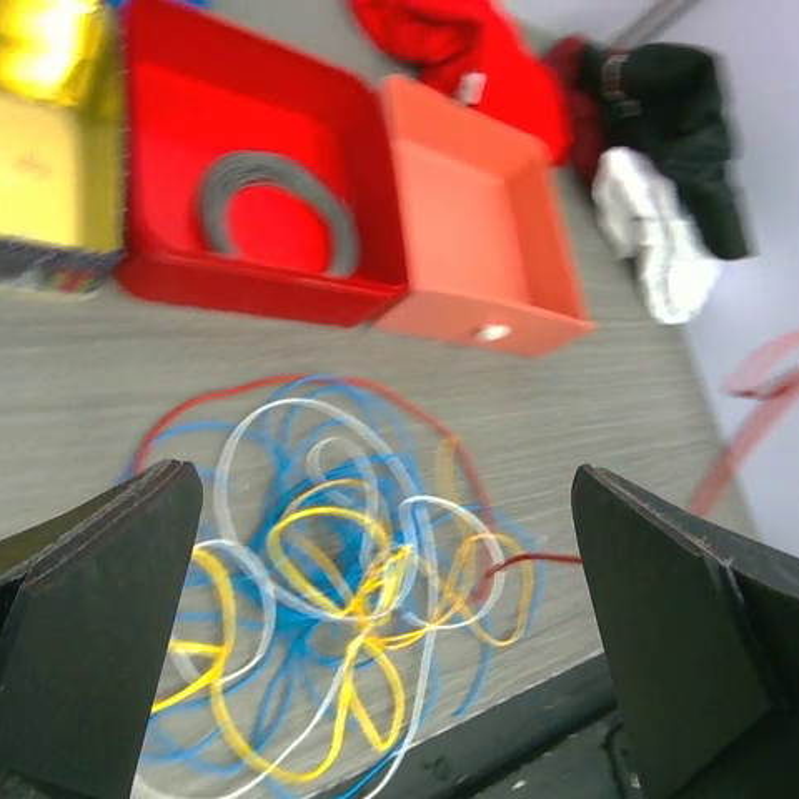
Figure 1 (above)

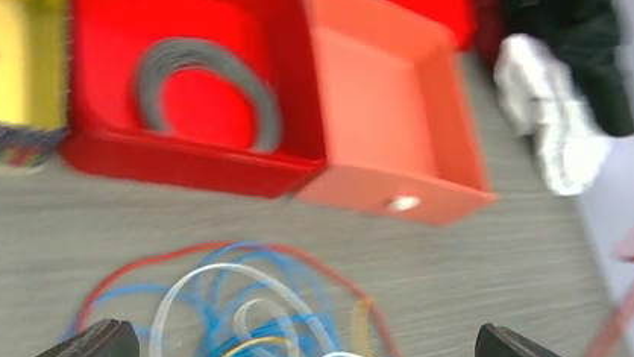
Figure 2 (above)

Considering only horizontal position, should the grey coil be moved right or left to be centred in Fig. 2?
Right.
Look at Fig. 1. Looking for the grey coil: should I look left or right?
Left.
